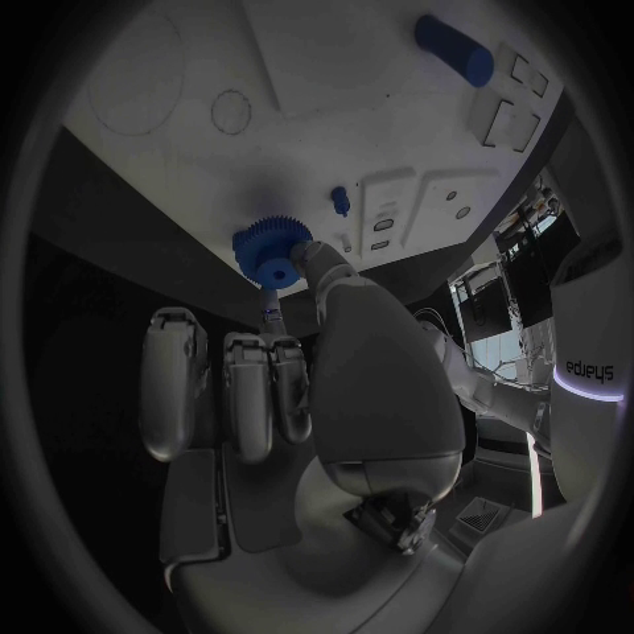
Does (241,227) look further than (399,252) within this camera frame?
No

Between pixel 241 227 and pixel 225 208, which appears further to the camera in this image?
pixel 241 227

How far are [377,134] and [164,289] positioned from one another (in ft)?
0.945

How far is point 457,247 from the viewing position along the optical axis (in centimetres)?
27.9

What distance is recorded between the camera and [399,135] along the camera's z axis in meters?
0.097

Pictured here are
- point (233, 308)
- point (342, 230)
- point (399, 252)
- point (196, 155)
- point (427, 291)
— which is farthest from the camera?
point (427, 291)

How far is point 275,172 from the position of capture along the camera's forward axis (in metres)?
0.113

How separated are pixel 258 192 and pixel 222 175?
3.1 centimetres

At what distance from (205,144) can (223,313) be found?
0.909 ft

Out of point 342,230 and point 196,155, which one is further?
point 342,230

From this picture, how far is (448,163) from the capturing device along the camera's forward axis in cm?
11.6

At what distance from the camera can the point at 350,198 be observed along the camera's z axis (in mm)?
152

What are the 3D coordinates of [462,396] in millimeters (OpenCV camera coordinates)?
(429, 184, 382)

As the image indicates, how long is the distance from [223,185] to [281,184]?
0.148 feet

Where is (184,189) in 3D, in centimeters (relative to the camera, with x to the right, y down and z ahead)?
(-9.6, -7.6, 9.7)

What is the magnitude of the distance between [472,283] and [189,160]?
1918 mm

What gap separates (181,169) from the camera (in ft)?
0.277

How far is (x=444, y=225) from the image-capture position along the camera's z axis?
19.5 cm

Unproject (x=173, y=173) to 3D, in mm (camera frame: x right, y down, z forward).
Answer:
(-97, -80, 84)

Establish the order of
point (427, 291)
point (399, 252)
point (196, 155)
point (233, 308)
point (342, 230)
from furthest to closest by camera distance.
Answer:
point (427, 291), point (233, 308), point (399, 252), point (342, 230), point (196, 155)

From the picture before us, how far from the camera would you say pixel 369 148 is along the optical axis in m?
0.108

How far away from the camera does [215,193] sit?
11.2 centimetres

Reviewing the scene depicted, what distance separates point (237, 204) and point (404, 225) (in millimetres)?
191
